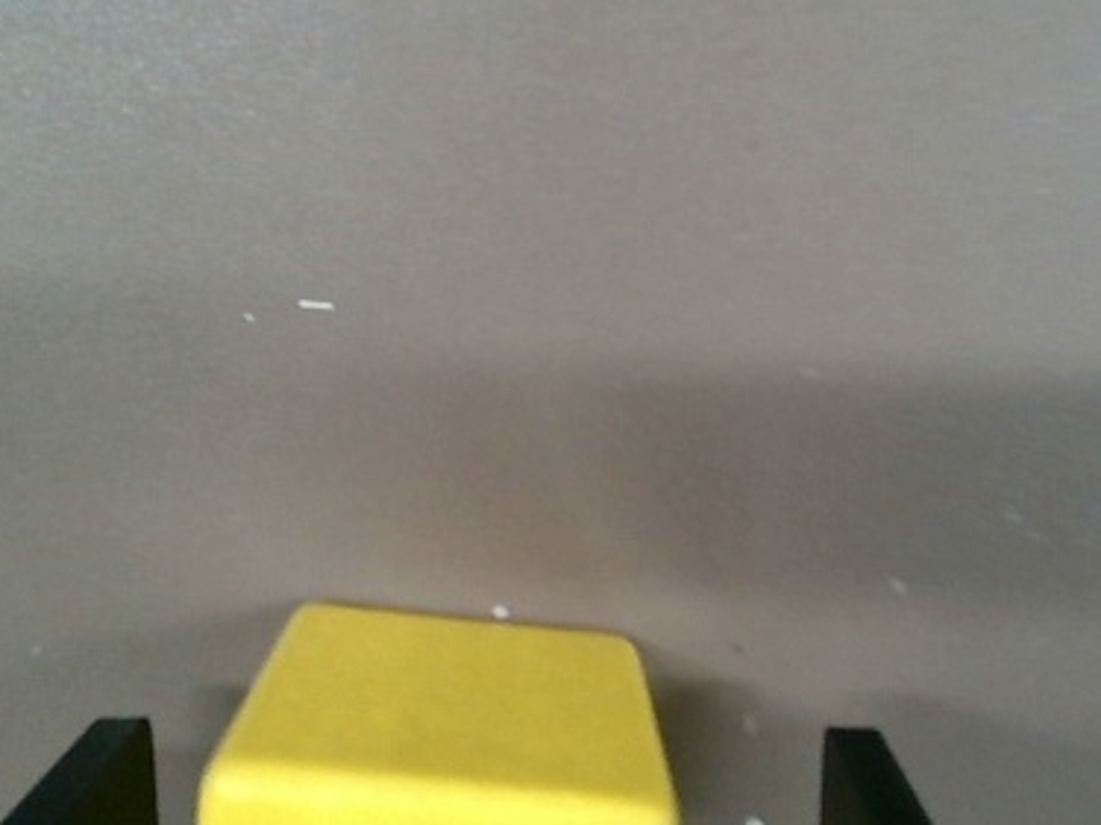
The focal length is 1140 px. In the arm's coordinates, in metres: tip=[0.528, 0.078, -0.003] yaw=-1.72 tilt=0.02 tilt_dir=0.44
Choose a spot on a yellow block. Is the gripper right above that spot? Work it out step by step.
Yellow block: pixel (441, 808)
Where the gripper would land: (499, 755)
Offset right in the picture ≈ -0.003 m
Offset up in the picture ≈ 0.015 m, after correcting for the viewing angle (in raw pixels, the point is below the landing spot)
Picture right, in the arm's axes = (cos(yaw), sin(yaw)) = (cos(-1.72), sin(-1.72)) = (-0.149, -0.989)
Picture up, in the arm's axes = (-sin(yaw), cos(yaw)) = (0.989, -0.149)
Move = offset right × picture right + offset up × picture up = -0.003 × (-0.149, -0.989) + 0.015 × (0.989, -0.149) = (0.015, 0.001) m
Target = tip + move = (0.528, 0.078) + (0.015, 0.001) = (0.543, 0.079) m
Distance to move = √(0.015² + 0.001²) = 0.015 m
Lined up (within 0.02 m)? 0.015 < 0.02, so yes
